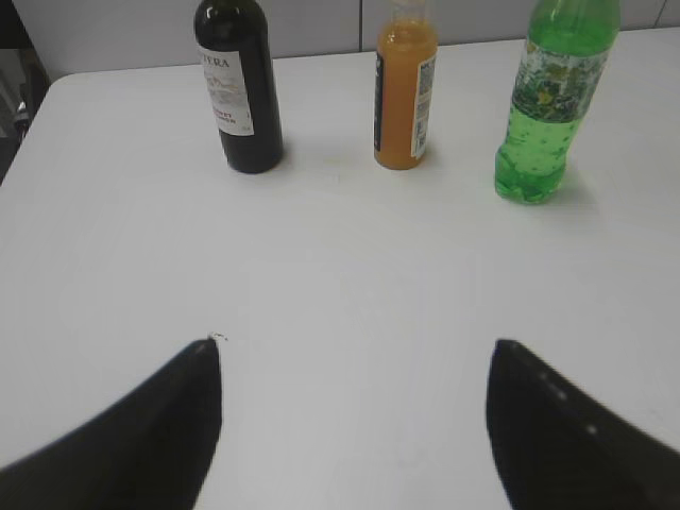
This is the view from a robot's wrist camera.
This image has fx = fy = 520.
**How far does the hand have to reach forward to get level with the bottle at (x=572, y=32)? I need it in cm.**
26.9

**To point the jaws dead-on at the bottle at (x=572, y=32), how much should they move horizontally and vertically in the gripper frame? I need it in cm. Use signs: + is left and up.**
(-14.6, 7.9)

